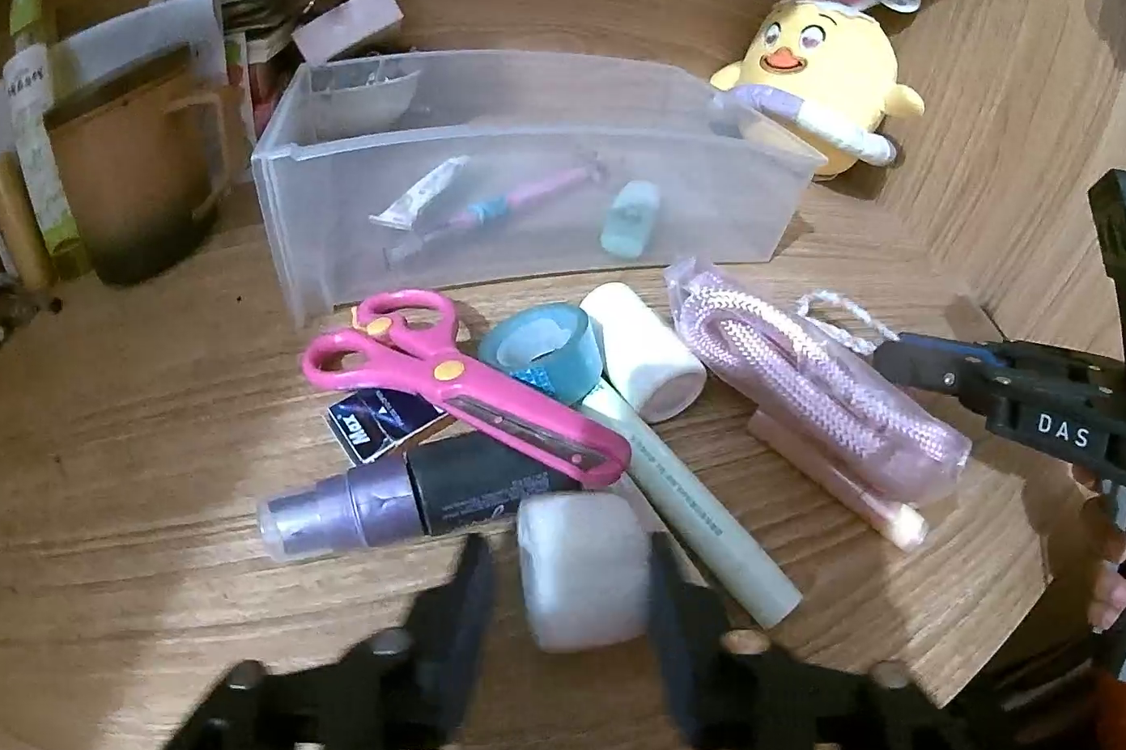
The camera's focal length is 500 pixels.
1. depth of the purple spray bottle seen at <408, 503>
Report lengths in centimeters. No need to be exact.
12cm
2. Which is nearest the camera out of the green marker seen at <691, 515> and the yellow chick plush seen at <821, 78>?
the green marker
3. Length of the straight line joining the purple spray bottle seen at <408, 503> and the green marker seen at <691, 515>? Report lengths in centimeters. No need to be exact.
8cm
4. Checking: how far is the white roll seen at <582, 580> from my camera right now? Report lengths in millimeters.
103mm
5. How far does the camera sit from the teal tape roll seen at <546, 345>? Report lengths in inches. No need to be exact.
7in
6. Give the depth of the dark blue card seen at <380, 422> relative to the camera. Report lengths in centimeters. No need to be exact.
15cm
